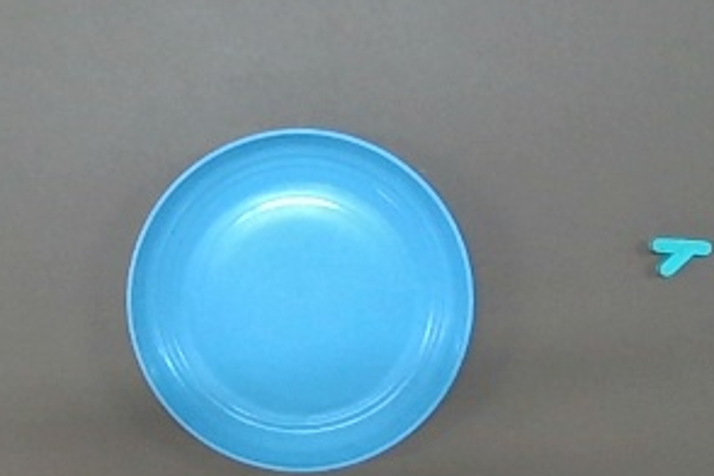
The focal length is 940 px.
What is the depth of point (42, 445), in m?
0.58
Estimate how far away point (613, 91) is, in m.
0.54
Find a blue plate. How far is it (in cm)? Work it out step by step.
Position in the image: (302, 275)
Opposite edges: (127, 299), (472, 299)
Size in the image = 472 - 127 = 345 px
Physical size ≈ 19.7 cm
Distance from the camera = focal length * physical size / size in the image = 940 * 19.7 / 345 = 53.7 cm
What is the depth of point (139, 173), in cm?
55.6
